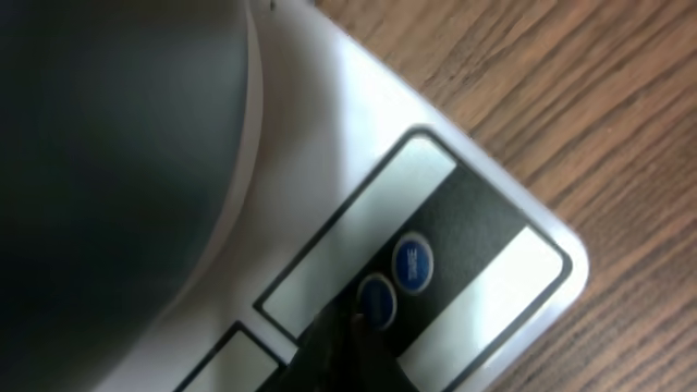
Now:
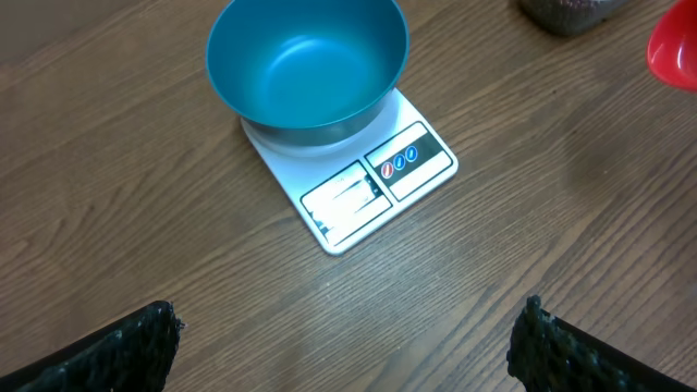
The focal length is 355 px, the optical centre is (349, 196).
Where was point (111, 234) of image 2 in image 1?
out of view
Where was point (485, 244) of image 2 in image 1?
out of view
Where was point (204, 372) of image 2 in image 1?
out of view
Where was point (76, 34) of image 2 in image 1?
out of view
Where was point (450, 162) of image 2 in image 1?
[561, 269]
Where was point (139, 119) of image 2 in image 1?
out of view
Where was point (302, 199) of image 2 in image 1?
out of view
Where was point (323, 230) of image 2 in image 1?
out of view
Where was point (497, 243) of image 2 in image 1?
out of view
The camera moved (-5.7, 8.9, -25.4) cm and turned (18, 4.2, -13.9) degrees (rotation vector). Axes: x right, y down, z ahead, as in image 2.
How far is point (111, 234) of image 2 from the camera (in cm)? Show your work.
Same point in image 1: out of view, so can't triangulate
Estimated depth ≈ 34.6 cm
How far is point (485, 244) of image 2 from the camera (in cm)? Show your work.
Same point in image 1: out of view, so can't triangulate
Estimated depth ≈ 32.1 cm
